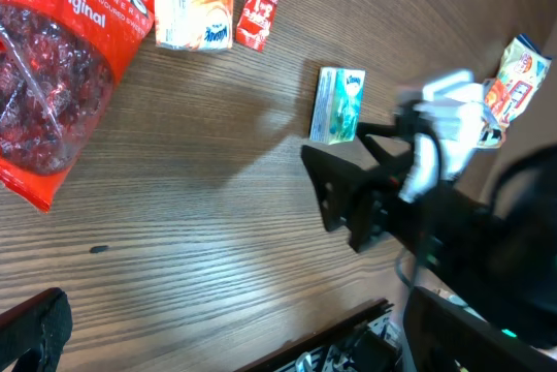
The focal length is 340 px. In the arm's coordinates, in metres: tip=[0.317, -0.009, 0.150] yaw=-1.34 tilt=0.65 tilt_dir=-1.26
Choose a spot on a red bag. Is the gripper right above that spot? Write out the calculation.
Red bag: pixel (18, 62)
Where the gripper would land: (82, 156)
Offset right in the picture ≈ -0.029 m
Offset up in the picture ≈ 0.061 m
Picture right, in the arm's axes = (cos(yaw), sin(yaw)) = (cos(-1.34), sin(-1.34)) = (0.229, -0.973)
Picture up, in the arm's axes = (-sin(yaw), cos(yaw)) = (0.973, 0.229)
Move = offset right × picture right + offset up × picture up = -0.029 × (0.229, -0.973) + 0.061 × (0.973, 0.229) = (0.053, 0.042) m
Goal = tip + move = (0.317, -0.009) + (0.053, 0.042) = (0.370, 0.033) m
Length of the move = √(0.053² + 0.042²) = 0.068 m
Lined up (within 0.02 m)? 0.068 ≥ 0.02, so no
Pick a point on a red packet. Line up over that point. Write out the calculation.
Red packet: pixel (256, 20)
Where the gripper would land: (82, 156)
Offset right in the picture ≈ 0.141 m
Offset up in the picture ≈ 0.085 m
Picture right, in the arm's axes = (cos(yaw), sin(yaw)) = (cos(-1.34), sin(-1.34)) = (0.229, -0.973)
Picture up, in the arm's axes = (-sin(yaw), cos(yaw)) = (0.973, 0.229)
Move = offset right × picture right + offset up × picture up = 0.141 × (0.229, -0.973) + 0.085 × (0.973, 0.229) = (0.115, -0.118) m
Goal = tip + move = (0.317, -0.009) + (0.115, -0.118) = (0.432, -0.127) m
Length of the move = √(0.115² + (-0.118)²) = 0.165 m
Lined up to begin with (within 0.02 m)? 0.165 ≥ 0.02, so no
